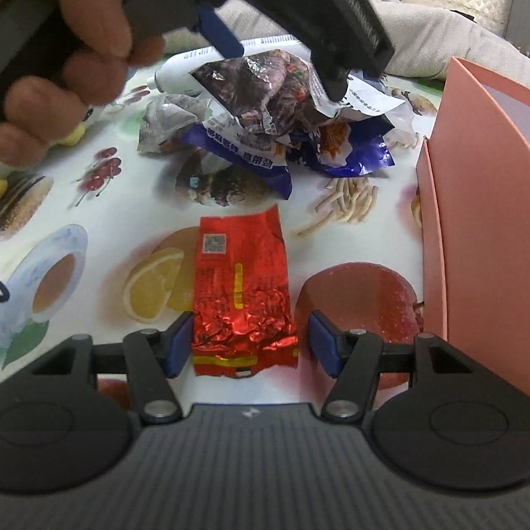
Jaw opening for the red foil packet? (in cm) 5.0 centimetres.
